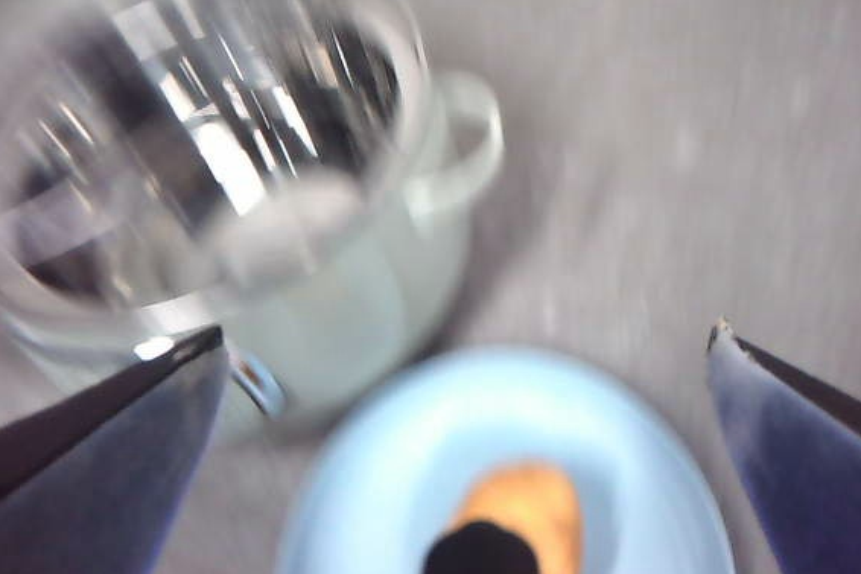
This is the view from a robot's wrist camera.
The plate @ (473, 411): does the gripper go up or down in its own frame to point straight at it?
down
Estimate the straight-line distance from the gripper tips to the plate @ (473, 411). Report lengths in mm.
243
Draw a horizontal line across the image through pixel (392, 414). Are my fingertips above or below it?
above
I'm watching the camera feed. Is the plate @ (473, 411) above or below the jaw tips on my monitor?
below
